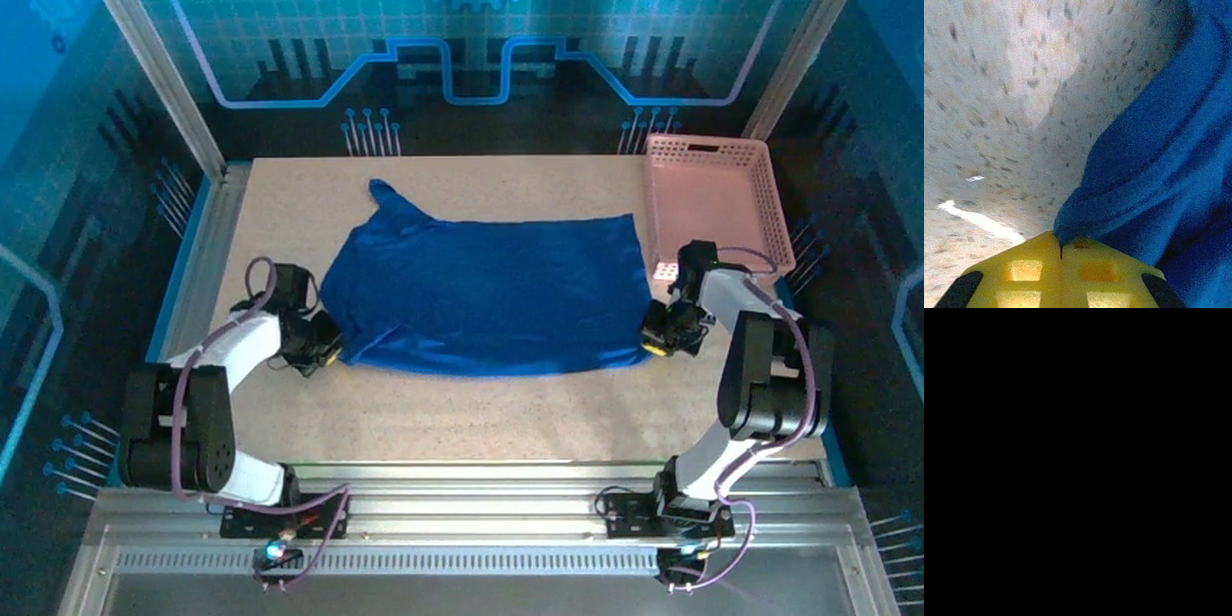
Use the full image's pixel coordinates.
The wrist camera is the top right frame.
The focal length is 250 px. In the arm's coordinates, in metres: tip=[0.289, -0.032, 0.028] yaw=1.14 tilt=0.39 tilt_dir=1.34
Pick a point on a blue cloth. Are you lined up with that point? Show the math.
Blue cloth: at (1161, 161)
Spot straight below the gripper: (1044, 214)
Offset right in the picture ~ 0.053 m
Offset up in the picture ~ 0.021 m
Picture right, in the arm's axes = (cos(yaw), sin(yaw)) = (cos(1.14), sin(1.14)) = (0.418, 0.909)
Picture up, in the arm's axes = (-sin(yaw), cos(yaw)) = (-0.909, 0.418)
Move = offset right * picture right + offset up * picture up = 0.053 * (0.418, 0.909) + 0.021 * (-0.909, 0.418) = (0.003, 0.057) m
Target = tip + move = (0.289, -0.032) + (0.003, 0.057) = (0.292, 0.025) m
Distance to move = sqrt(0.003**2 + 0.057**2) = 0.057 m
Lined up (within 0.02 m)? 0.057 >= 0.02, so no
